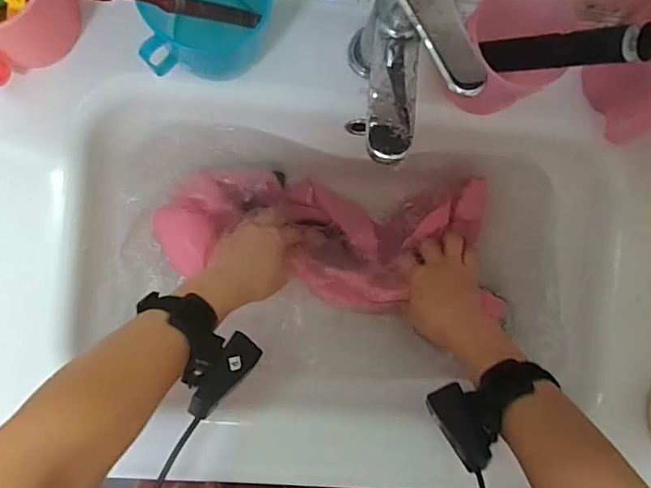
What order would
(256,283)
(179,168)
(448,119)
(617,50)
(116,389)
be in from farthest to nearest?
(448,119), (179,168), (256,283), (617,50), (116,389)

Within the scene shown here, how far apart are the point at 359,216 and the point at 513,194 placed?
0.585 ft

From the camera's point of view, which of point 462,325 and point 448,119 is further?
point 448,119

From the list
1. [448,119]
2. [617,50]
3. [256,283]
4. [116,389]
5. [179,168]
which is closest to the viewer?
[116,389]

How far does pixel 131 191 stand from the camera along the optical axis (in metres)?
0.538

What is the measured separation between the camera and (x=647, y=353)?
20.37 inches

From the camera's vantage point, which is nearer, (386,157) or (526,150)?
(386,157)

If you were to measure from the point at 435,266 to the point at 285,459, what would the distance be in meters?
0.249

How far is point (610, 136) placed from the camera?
0.495 meters

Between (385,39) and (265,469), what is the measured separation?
412 mm

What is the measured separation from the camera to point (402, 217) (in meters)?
0.590

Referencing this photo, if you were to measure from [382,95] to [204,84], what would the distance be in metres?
0.222

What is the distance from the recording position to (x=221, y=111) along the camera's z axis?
56.1 centimetres

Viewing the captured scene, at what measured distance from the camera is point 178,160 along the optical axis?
0.557 meters

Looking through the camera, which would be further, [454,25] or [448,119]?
[448,119]

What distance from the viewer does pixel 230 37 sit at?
49.1 centimetres

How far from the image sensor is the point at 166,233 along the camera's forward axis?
21.29 inches

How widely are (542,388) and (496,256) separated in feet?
0.759

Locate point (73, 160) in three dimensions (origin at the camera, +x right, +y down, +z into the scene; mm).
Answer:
(-229, -75, 497)

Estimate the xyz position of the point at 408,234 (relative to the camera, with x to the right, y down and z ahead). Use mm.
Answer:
(89, -9, 580)

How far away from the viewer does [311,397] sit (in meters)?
0.568

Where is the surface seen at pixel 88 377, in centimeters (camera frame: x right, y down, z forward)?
(-14.3, 8.1, 32.3)

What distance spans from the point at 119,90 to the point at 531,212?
44.2cm
